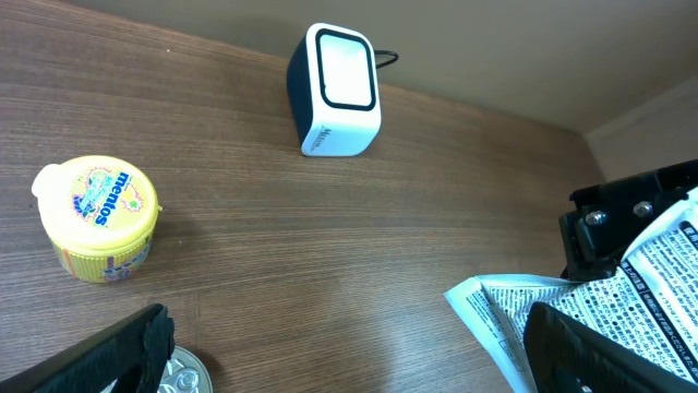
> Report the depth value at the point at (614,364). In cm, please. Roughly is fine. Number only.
6
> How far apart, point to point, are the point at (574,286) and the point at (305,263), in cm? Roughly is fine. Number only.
25
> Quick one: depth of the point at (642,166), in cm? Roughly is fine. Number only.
79
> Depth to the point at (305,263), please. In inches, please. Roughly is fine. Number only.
14
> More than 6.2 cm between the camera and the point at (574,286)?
yes
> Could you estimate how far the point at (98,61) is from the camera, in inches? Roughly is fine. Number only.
13
